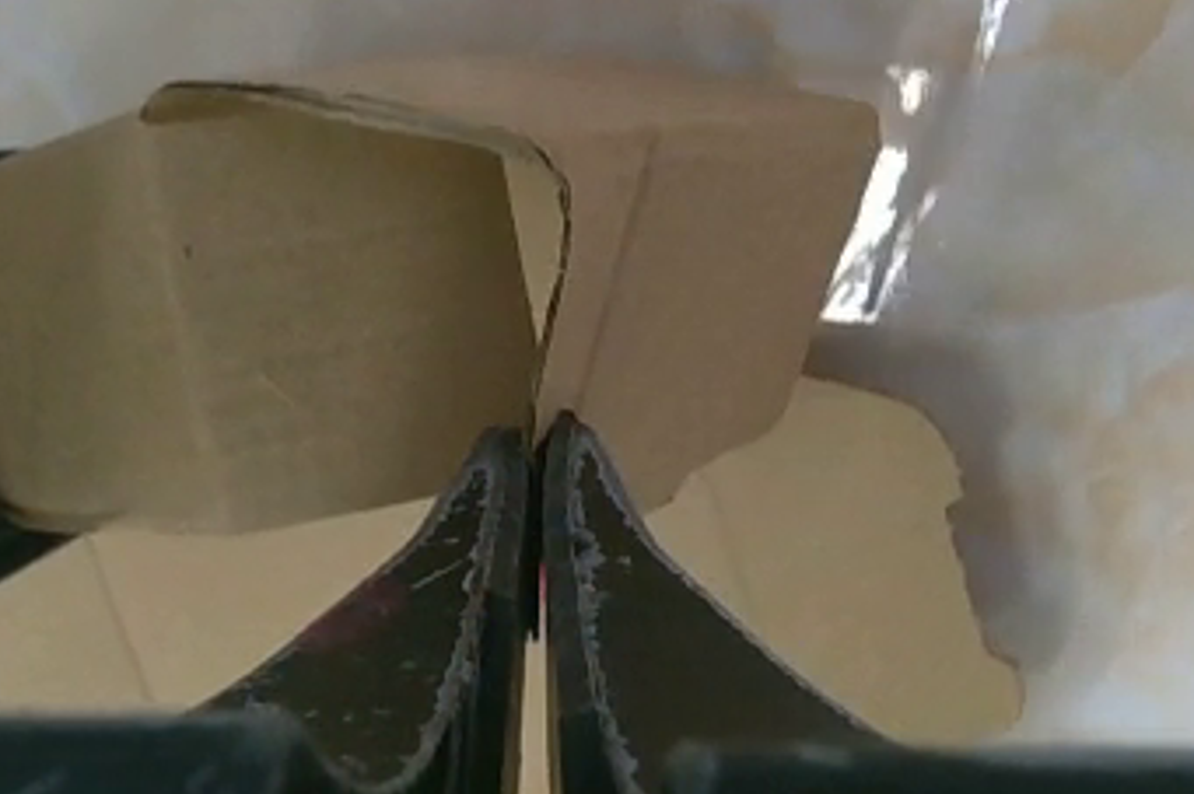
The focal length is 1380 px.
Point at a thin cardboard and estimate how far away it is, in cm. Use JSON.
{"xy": [236, 309], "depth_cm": 15.1}
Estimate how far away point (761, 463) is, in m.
0.238
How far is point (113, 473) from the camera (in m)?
0.163
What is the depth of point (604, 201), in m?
0.149
